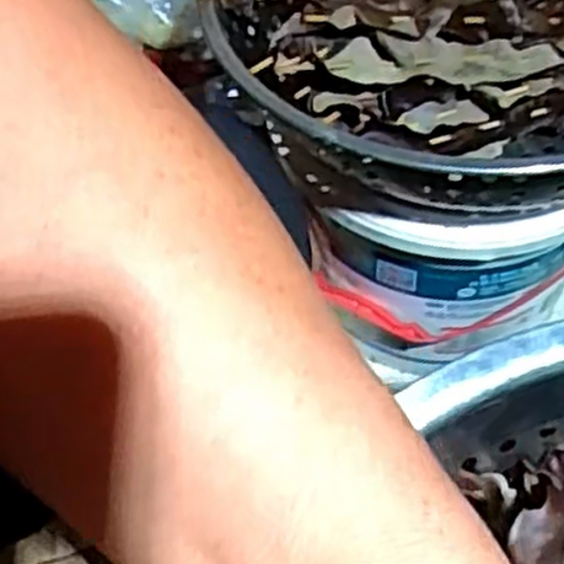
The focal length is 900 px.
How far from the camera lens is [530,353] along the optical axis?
31.5 cm

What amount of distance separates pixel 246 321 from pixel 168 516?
0.042 metres

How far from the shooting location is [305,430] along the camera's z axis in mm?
178

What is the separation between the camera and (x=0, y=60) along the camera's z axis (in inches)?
7.86

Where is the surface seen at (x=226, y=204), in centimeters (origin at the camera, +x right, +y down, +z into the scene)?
(-1.2, -1.7, 20.2)

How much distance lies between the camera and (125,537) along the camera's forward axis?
0.194 metres

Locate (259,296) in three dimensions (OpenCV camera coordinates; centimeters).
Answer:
(-0.5, 0.3, 19.3)

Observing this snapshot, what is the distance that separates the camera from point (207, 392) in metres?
0.181

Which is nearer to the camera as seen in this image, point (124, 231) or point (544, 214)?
point (124, 231)

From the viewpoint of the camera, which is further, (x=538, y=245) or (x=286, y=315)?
(x=538, y=245)

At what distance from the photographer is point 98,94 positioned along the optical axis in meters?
0.201

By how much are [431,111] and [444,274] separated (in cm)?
12.6

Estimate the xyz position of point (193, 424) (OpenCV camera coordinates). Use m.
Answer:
(-0.017, 0.028, 0.180)

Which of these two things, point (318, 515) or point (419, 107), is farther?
point (419, 107)

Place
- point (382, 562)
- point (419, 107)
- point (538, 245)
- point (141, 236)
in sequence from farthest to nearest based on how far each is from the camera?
point (538, 245), point (419, 107), point (141, 236), point (382, 562)

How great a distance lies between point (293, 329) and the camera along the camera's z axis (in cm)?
19.2

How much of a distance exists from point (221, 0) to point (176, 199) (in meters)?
0.357

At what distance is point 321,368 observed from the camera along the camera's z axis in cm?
18.9

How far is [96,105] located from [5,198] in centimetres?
2.8

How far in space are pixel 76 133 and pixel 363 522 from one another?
0.330 feet

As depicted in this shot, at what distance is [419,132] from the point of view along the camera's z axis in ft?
1.595

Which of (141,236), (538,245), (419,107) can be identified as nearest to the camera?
(141,236)
